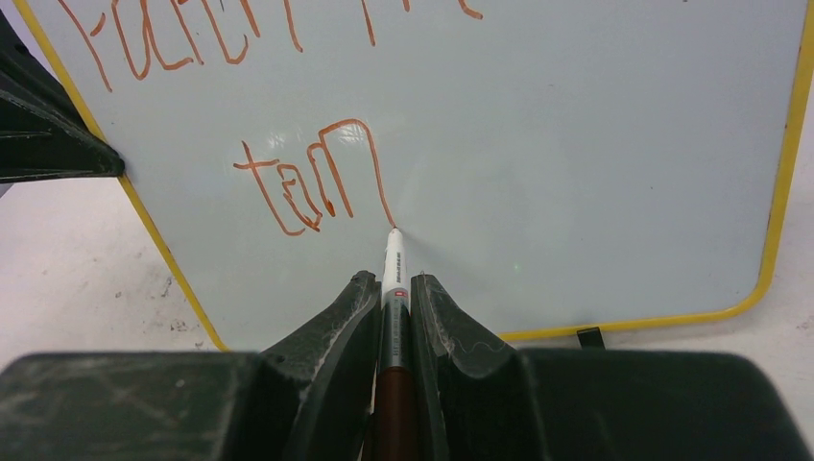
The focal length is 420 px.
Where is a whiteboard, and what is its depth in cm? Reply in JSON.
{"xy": [558, 132], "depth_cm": 20.0}
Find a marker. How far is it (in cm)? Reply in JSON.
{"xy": [394, 413], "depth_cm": 9.0}
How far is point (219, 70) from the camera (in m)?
0.206
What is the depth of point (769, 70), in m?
0.177
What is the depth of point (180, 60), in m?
0.206
